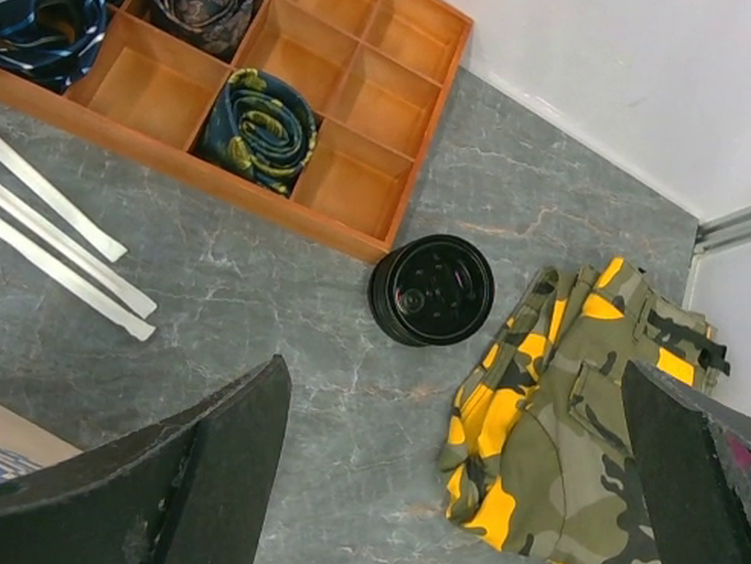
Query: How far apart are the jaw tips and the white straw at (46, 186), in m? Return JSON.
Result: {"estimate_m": 0.436}
